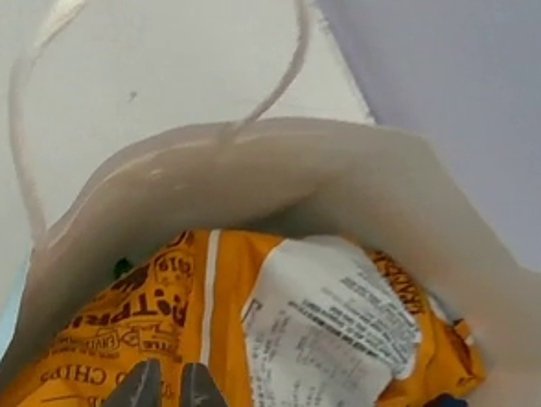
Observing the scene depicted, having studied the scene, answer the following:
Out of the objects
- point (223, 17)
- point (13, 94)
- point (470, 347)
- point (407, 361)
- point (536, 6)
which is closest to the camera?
point (407, 361)

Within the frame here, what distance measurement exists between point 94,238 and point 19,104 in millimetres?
287

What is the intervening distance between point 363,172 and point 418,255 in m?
0.046

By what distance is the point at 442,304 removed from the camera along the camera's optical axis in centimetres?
32.1

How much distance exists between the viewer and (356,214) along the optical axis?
30.6 cm

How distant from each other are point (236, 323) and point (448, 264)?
0.102 metres

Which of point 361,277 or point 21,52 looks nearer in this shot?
point 361,277

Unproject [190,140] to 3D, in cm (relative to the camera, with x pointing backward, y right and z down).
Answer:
(-23.8, -2.6, -2.0)

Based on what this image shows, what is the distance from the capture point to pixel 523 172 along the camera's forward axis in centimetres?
48.8

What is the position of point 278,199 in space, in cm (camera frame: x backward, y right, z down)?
(-30.2, 0.3, -0.1)

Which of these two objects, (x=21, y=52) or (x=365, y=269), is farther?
(x=21, y=52)

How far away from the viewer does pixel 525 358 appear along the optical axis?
0.999ft

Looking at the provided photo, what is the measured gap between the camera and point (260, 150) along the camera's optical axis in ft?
0.858

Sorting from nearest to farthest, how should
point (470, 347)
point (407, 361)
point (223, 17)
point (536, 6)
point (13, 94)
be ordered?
1. point (407, 361)
2. point (470, 347)
3. point (536, 6)
4. point (13, 94)
5. point (223, 17)

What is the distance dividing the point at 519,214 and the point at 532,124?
0.062 m

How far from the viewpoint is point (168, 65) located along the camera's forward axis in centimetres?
53.5

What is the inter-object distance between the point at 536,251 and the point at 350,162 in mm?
261

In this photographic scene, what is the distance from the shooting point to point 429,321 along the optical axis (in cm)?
30.3

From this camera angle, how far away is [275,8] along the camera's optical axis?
58.6 centimetres

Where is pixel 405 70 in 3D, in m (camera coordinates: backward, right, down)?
(-0.553, 0.097, -0.095)

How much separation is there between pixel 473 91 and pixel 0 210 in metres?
0.322

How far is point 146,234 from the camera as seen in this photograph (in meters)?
0.259

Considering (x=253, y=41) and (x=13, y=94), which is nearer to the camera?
(x=13, y=94)
